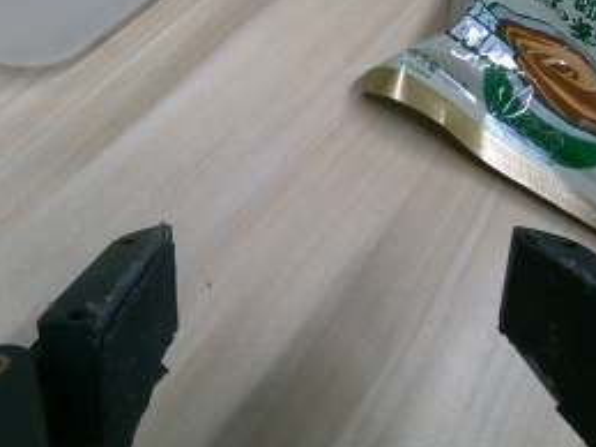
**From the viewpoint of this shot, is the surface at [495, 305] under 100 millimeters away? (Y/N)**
N

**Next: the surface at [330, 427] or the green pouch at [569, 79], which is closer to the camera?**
Looking at the surface at [330, 427] and the green pouch at [569, 79], the camera sits closer to the surface at [330, 427].

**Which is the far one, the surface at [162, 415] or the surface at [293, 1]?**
Between the surface at [162, 415] and the surface at [293, 1], the greater distance from the camera belongs to the surface at [293, 1].

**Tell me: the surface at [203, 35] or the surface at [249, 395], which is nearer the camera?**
From the camera's viewpoint, the closer of the surface at [203, 35] and the surface at [249, 395] is the surface at [249, 395].

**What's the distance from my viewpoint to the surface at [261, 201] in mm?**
In this image, the depth of the surface at [261, 201] is roughly 151 millimeters.

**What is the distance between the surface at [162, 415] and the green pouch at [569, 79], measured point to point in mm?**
The green pouch at [569, 79] lies at a distance from the surface at [162, 415] of about 169 millimeters.

